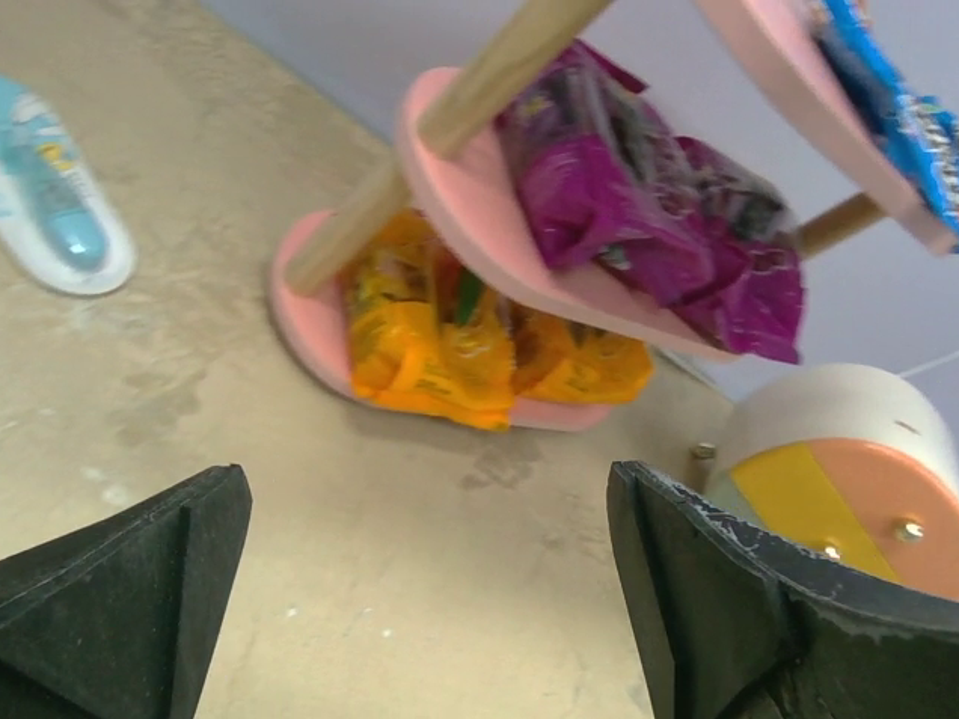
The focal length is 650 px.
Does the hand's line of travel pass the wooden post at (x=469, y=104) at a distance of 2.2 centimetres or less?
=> nope
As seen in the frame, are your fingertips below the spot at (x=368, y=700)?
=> Nope.
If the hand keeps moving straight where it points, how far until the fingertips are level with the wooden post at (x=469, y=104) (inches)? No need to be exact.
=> Roughly 10 inches ahead of the tips.
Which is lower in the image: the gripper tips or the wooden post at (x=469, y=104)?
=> In the image, the gripper tips appear lower than the wooden post at (x=469, y=104).
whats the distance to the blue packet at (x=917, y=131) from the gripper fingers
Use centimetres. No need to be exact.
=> Approximately 36 centimetres.
